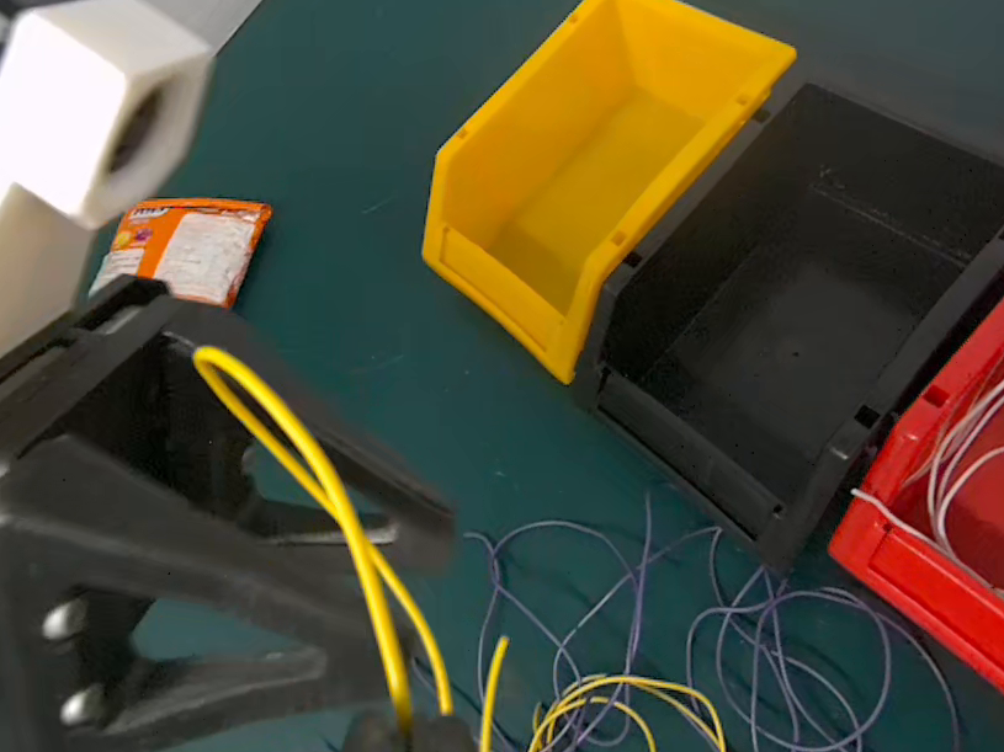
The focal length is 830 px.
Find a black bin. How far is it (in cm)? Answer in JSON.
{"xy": [853, 233], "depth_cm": 42.6}
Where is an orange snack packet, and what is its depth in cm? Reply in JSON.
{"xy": [187, 243], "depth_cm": 58.9}
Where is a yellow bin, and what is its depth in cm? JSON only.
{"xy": [615, 115], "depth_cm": 49.6}
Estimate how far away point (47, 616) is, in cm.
15.4
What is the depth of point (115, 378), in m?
0.170
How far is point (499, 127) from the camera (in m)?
0.461
